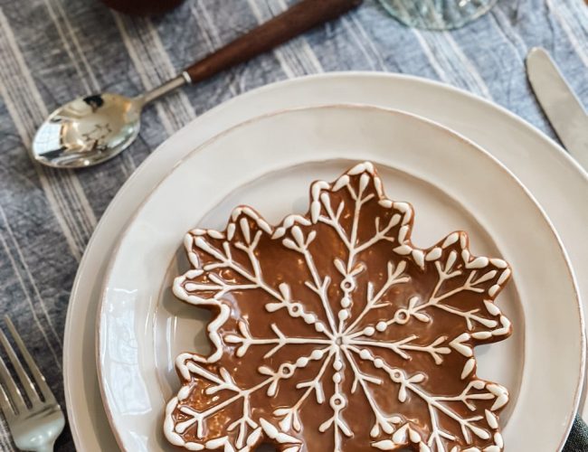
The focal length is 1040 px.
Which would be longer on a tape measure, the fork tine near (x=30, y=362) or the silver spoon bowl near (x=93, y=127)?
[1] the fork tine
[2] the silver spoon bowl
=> [2] the silver spoon bowl
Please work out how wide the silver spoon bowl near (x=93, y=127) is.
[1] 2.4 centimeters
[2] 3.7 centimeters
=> [2] 3.7 centimeters
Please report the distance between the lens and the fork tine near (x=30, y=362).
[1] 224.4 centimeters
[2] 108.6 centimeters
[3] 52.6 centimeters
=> [3] 52.6 centimeters
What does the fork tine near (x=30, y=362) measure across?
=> 0.4 centimeters
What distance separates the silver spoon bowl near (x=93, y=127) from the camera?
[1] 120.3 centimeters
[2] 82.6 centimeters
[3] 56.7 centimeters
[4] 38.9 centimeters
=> [3] 56.7 centimeters
